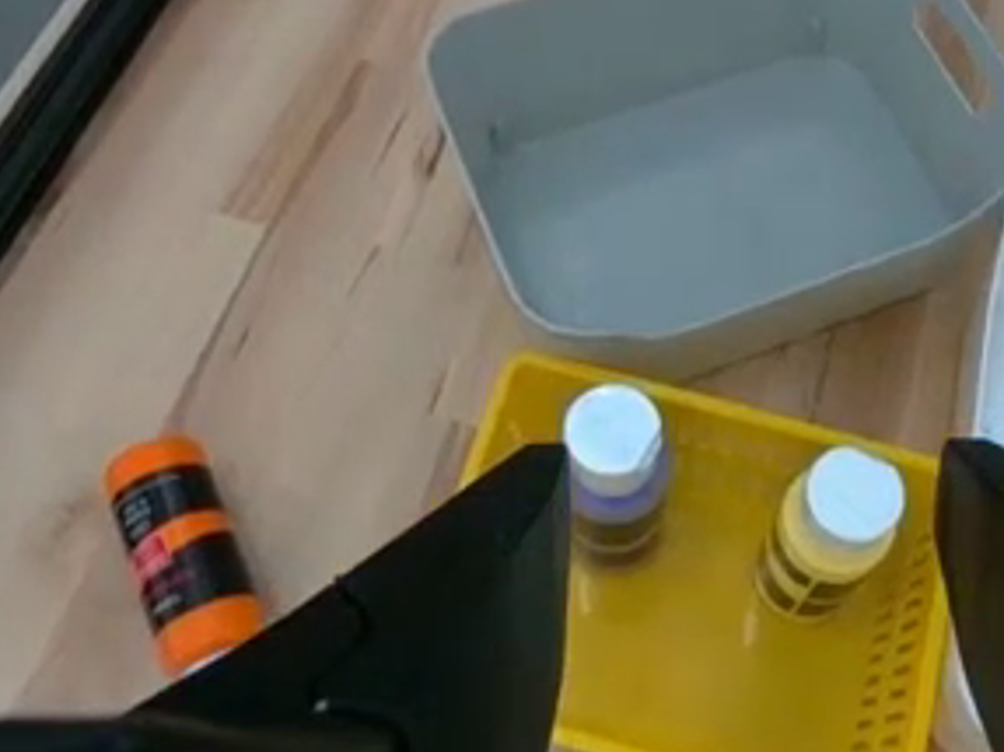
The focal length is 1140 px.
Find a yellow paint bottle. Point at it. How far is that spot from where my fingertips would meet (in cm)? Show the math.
Where the fingertips would meet: at (773, 500), depth: about 11.0 cm
Yellow paint bottle: at (837, 529), depth: about 30.5 cm
Ahead = object depth - fingertip depth = 30.5 - 11.0 = 19.5 cm
Right of the fingertips: about 3.5 cm
Down from the fingertips: about 4.2 cm
Distance = sqrt(ahead^2 + right^2 + down^2) = sqrt(19.5^2 + 3.5^2 + 4.2^2) = 20.3 cm
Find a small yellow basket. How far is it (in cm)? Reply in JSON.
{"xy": [767, 708], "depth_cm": 37.6}
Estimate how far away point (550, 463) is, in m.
0.100
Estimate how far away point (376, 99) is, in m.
0.493
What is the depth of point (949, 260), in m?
0.426
